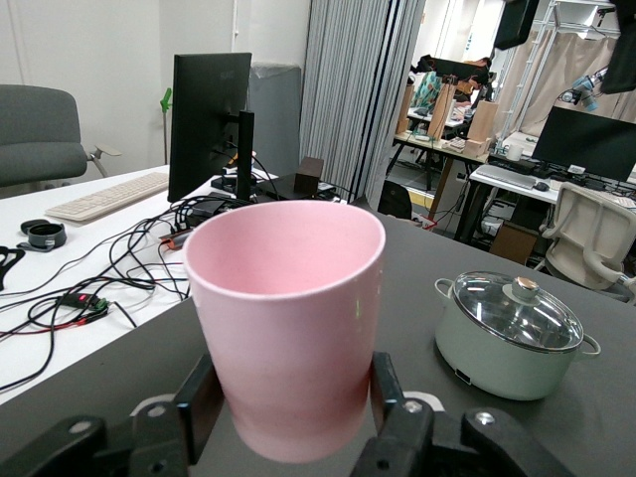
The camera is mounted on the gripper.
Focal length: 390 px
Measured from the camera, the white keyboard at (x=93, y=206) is 1.08 meters away.
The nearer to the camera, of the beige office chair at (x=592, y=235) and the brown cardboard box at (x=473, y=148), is the beige office chair.
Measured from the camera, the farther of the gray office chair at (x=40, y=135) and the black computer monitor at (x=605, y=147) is the black computer monitor.
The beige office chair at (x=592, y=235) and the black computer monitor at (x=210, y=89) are 1.81 meters apart.
